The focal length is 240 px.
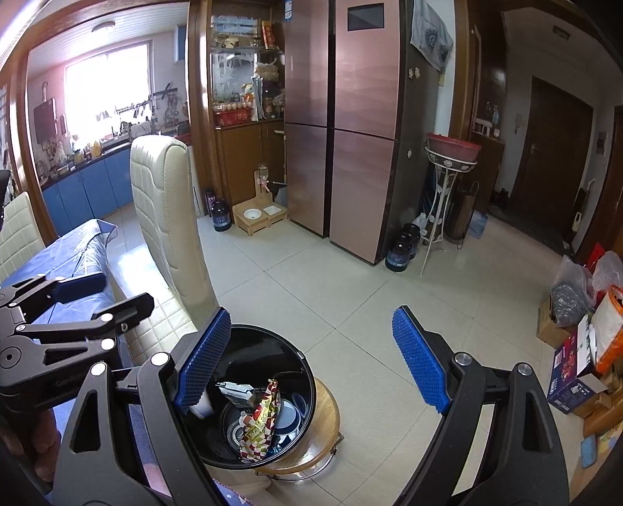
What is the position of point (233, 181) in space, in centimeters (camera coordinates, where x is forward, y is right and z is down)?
(174.5, -59.8, -53.3)

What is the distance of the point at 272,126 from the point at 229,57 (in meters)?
0.775

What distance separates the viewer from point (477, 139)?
188.1 cm

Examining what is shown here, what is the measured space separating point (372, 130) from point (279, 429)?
1.240 meters

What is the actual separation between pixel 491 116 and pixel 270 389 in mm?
3091

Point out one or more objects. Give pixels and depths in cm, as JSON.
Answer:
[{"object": "wooden stool", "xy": [323, 424], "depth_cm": 41.7}, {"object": "checked wrapper", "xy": [261, 420], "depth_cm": 36.1}, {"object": "copper fridge", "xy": [343, 116], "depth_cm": 115.4}]

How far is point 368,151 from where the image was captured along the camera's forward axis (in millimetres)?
1154

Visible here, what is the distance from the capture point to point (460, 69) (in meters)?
0.979

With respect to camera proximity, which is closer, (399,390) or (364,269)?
(399,390)

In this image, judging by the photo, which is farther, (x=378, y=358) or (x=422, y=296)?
(x=422, y=296)

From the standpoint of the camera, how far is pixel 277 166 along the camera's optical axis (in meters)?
1.960

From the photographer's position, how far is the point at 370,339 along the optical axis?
1.071 meters

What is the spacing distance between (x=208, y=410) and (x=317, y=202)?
4.669ft

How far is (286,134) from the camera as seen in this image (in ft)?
5.002

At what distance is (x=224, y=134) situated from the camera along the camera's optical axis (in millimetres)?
1501

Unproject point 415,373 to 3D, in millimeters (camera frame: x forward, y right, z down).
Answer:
(85, 44, 52)

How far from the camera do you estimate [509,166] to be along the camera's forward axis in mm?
2352

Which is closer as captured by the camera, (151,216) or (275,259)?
(151,216)
